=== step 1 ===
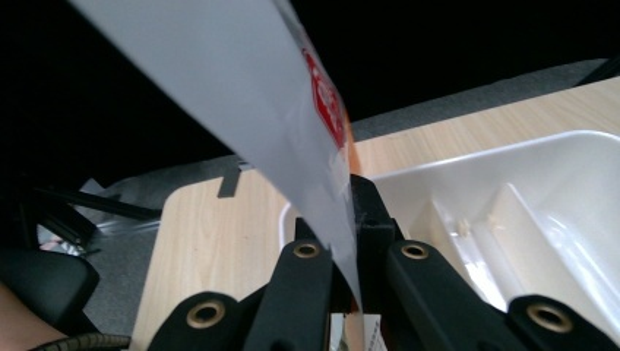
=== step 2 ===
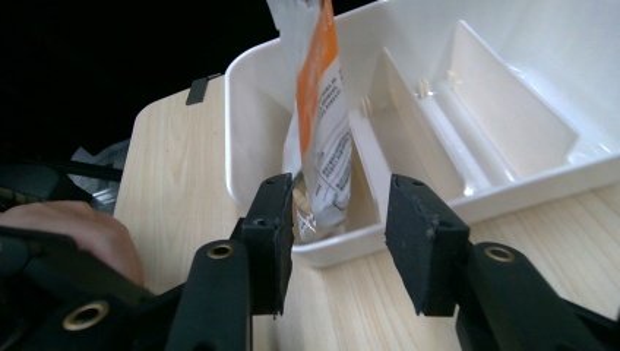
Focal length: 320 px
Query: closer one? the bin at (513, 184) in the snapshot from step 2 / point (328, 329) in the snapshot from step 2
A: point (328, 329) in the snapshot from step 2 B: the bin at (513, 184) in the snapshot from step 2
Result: B
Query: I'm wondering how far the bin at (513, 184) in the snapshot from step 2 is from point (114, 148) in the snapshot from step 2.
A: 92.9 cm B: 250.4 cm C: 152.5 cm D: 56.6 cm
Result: C
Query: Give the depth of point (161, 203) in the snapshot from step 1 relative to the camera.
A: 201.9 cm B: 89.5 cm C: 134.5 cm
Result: C
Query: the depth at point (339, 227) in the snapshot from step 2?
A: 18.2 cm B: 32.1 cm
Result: A
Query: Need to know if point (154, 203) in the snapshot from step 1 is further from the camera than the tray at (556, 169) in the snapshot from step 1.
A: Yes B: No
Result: A
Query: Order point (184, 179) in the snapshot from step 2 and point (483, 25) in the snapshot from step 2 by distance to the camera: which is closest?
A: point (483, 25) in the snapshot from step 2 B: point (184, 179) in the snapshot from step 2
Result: A
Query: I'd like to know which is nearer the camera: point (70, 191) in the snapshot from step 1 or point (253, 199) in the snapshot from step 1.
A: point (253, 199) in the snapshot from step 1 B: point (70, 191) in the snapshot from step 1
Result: A
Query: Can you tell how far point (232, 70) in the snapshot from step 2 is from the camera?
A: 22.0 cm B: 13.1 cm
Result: A
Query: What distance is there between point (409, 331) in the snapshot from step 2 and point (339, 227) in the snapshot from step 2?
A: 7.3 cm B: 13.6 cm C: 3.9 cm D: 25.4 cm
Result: A
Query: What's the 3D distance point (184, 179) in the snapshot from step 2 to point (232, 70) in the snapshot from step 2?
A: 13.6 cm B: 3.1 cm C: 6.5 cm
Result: A
